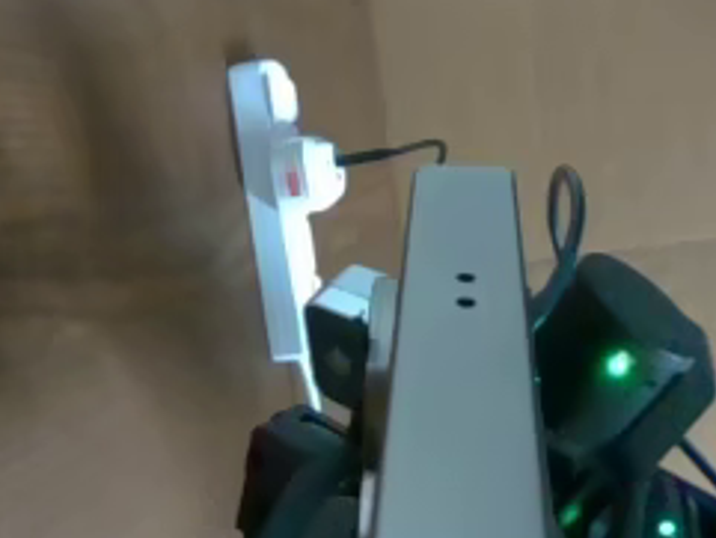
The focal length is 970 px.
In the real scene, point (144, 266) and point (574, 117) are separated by 608 millimetres, point to point.
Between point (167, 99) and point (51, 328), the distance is 183 millimetres.
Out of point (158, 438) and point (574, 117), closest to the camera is point (158, 438).
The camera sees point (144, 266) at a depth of 522 millimetres.
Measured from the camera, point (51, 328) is 438 millimetres away.
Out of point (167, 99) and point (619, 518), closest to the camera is point (619, 518).
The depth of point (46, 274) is 436 millimetres.
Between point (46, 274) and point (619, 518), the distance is 262 millimetres.
